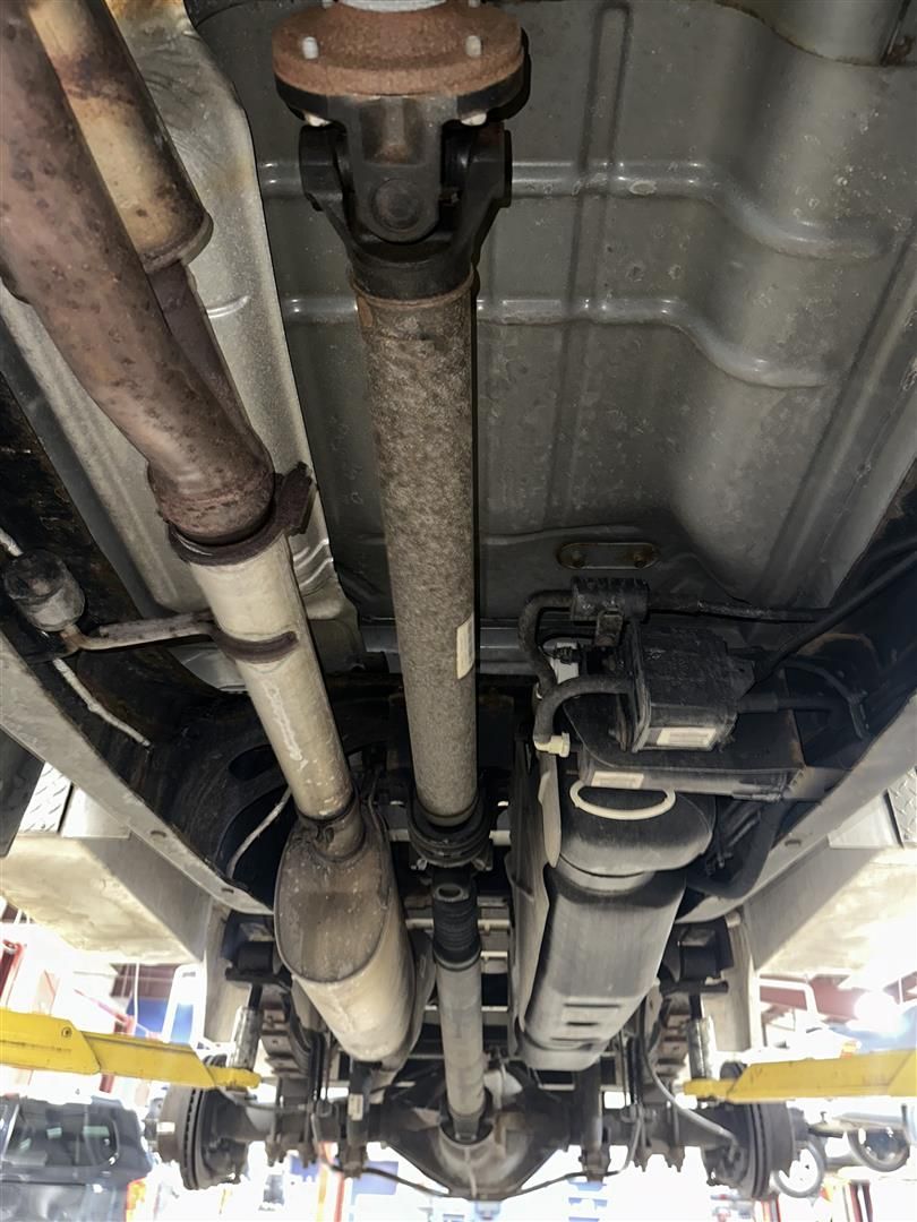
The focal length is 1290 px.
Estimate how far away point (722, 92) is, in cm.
135.1
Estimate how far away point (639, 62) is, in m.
1.329
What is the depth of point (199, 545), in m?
1.396
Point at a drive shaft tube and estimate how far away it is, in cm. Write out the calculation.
Location: (427, 525)
Opposite edges: (412, 302), (448, 823)
Size in pixels = sqrt((448 - 412)^2 + (823 - 302)^2) = 522 px
Real size ≈ 56.0 cm
Depth = focal length * real size / size in pixels = 1290 * 56.0 / 522 = 138.4 cm
